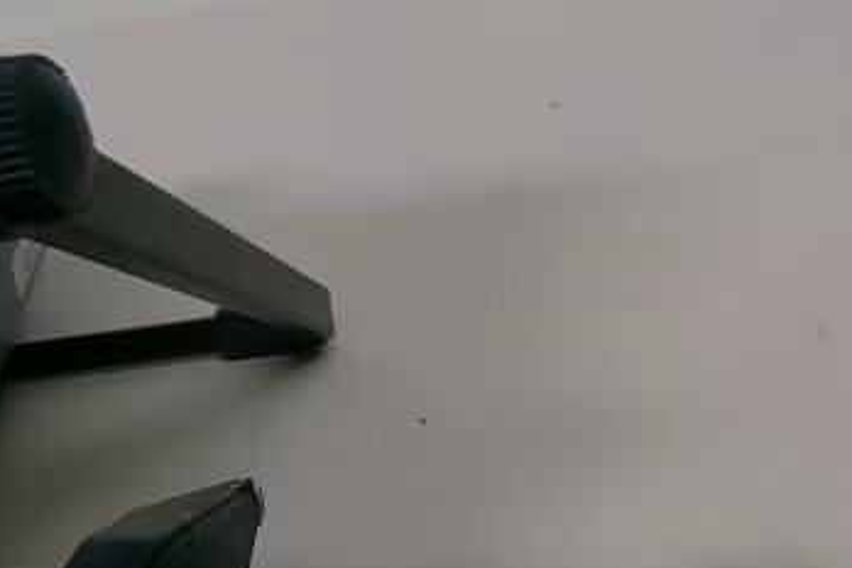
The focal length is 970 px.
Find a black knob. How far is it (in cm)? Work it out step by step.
Position in the image: (25, 128)
Endpoints: (15, 56), (39, 221)
Apparent size = √((39 − 15)² + (221 − 56)²) = 167 px
Physical size ≈ 1.4 cm
Distance from the camera = focal length × physical size / apparent size = 970 × 1.4 / 167 = 8.1 cm
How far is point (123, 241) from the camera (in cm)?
10.9
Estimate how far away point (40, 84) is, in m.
0.085
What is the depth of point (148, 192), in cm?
11.6
